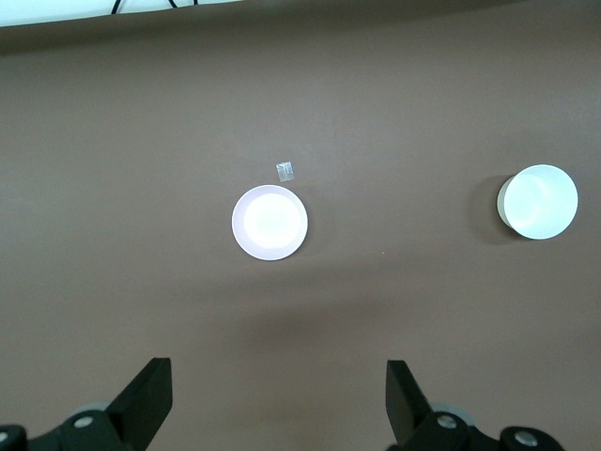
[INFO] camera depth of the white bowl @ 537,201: 60.9 cm.
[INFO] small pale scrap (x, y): 284,169
